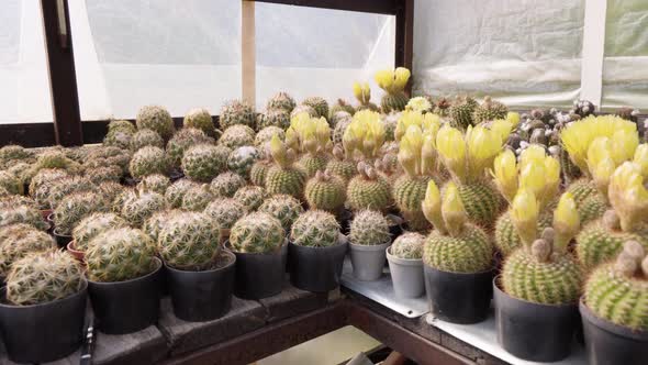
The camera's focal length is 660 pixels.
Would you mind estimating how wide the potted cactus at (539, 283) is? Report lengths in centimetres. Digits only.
9

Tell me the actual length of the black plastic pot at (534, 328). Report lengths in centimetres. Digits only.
8

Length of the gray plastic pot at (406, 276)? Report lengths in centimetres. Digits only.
7

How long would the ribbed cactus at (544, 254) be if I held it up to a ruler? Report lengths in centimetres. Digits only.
11

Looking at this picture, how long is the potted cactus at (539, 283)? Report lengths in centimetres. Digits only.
16

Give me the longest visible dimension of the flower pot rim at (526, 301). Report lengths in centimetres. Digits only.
9

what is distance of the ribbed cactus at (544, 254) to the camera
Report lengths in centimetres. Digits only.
65

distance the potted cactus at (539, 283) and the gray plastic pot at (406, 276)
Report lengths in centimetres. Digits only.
20

